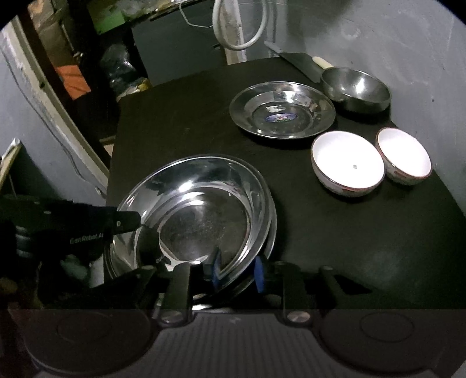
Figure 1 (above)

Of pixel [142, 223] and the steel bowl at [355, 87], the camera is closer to pixel [142, 223].
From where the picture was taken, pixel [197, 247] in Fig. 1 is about 20 cm away.
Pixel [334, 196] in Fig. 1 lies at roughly 23 cm from the camera.
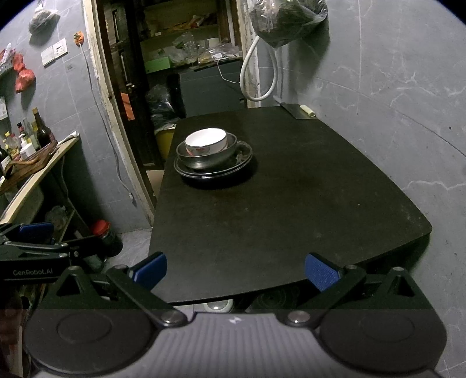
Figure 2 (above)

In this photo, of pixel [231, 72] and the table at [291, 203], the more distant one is pixel [231, 72].
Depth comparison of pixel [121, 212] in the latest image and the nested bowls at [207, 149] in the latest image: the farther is pixel [121, 212] in the latest image.
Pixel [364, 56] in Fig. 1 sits 28 cm from the camera.
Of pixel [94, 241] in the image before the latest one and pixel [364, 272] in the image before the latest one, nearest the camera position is pixel [94, 241] in the image before the latest one.
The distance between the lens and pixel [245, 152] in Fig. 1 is 29 cm.
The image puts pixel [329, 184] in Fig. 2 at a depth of 39 cm.
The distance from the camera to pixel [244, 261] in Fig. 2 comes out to 29 cm.
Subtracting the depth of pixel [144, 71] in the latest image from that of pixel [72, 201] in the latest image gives -60 cm.
